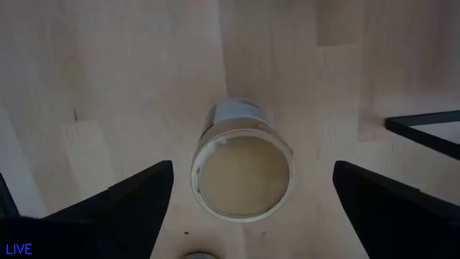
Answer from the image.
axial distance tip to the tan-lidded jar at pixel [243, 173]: 1.3 centimeters
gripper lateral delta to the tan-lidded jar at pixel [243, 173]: Left: 0.4 centimeters
